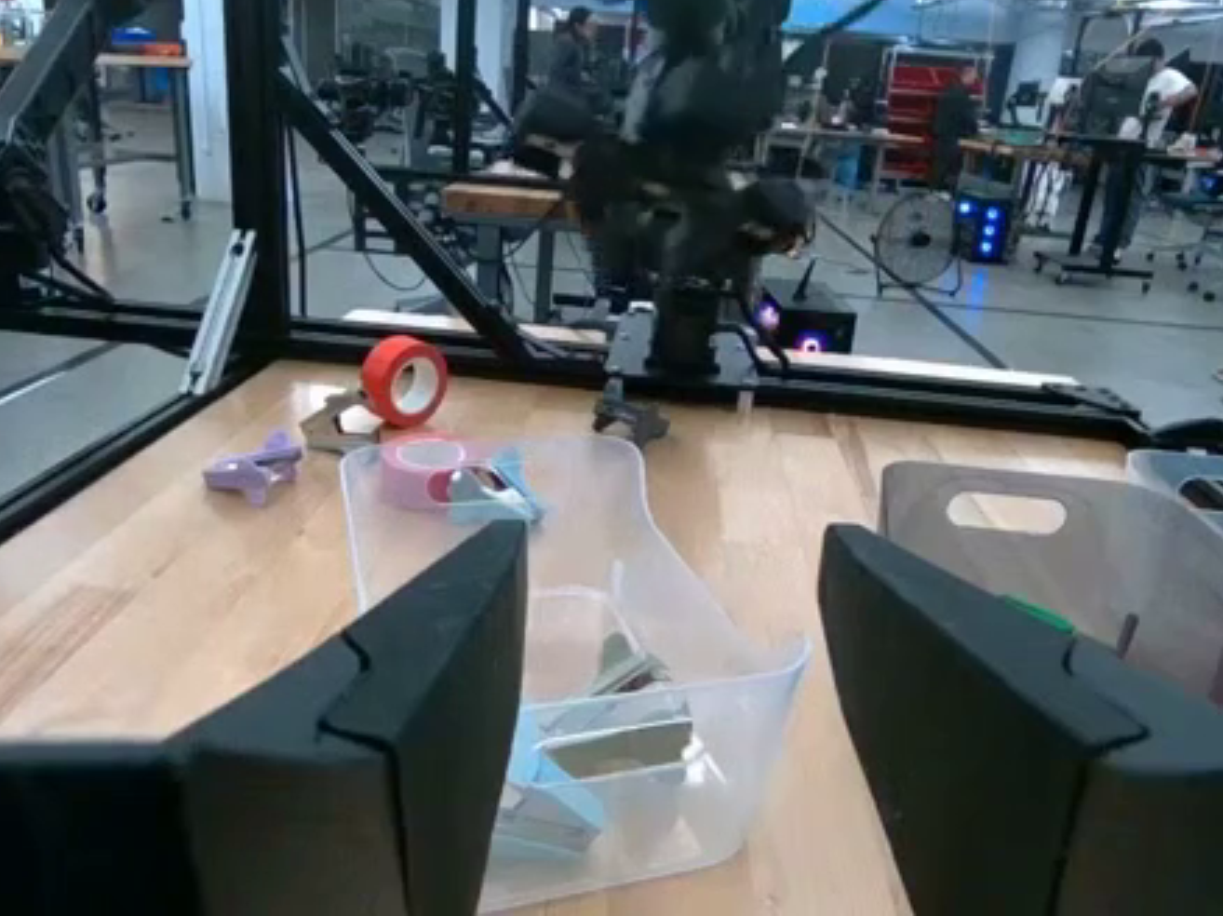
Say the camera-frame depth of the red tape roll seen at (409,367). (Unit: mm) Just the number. 665
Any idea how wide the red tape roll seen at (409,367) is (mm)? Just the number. 63
